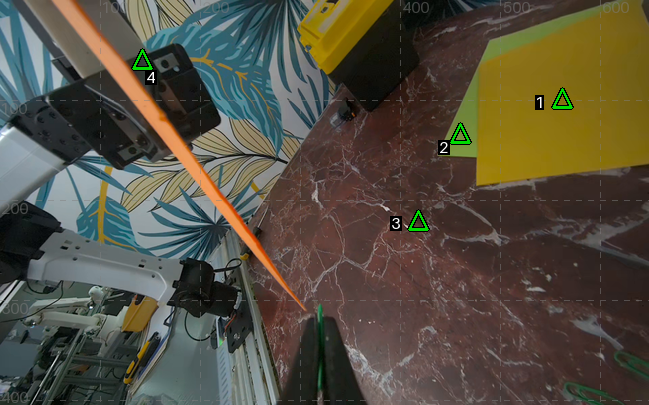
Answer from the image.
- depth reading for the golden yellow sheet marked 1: 0.262 meters
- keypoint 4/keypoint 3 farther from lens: keypoint 3
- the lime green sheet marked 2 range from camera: 0.334 meters
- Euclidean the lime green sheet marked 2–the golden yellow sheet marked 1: 0.105 meters
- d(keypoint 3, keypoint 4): 0.333 meters
